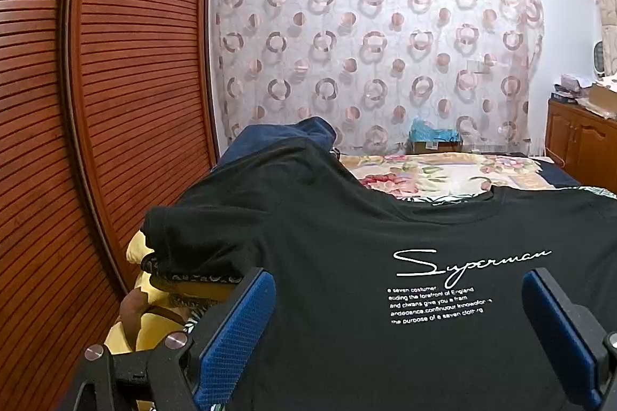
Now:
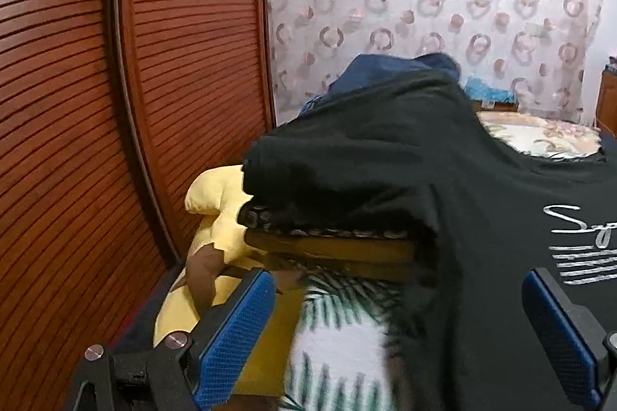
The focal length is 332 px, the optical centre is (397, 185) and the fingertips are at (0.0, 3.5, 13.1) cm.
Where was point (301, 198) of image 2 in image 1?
[175, 253]
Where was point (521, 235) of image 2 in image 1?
[356, 280]
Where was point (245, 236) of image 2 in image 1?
[150, 281]
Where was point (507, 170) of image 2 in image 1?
[364, 221]
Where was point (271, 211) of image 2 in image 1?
[159, 262]
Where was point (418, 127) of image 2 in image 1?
[268, 192]
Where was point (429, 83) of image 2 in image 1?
[288, 150]
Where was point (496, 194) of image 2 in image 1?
[341, 245]
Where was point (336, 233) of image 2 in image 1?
[199, 278]
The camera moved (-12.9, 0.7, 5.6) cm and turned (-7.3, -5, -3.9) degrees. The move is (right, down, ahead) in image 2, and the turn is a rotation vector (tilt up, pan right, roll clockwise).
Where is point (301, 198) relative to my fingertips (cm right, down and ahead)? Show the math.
Same point in image 1: (175, 253)
Lens distortion: too large to triangulate
Depth by eye ≈ 24.4 cm
Right of the camera ≈ -7.3 cm
Down from the camera ≈ 1.0 cm
From the fingertips = (right, down, depth) − fingertips = (-7.3, 1.0, 24.4) − (0.0, 3.5, 13.1) = (-7.3, -2.5, 11.3) cm
Is that point where the fingertips would close? no
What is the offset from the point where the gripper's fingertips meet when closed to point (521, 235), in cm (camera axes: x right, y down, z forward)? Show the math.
Same point in image 1: (356, 280)
Lens distortion: small
Corrected for the turn = (356, 280) rotated by (7.3, 5, 3.9) degrees = (381, 233)
Disparity in x = 381 − 521 = -140 px
Pixels from centre = 381 − 397 = -16 px
Depth = (focal length × move right − pixels from centre × move ahead) / disparity = (332 × (-12.9) − (-16) × 5.6) / (-140) = (-4282.8 − (-89.6)) / (-140) = -4193.2 / (-140) = 30.0 cm
Right of the camera ≈ 11.8 cm
Down from the camera ≈ 4.7 cm
From the fingertips = (right, down, depth) − fingertips = (11.8, 4.7, 30.0) − (0.0, 3.5, 13.1) = (11.8, 1.2, 16.9) cm
Is that point where the fingertips would close? no
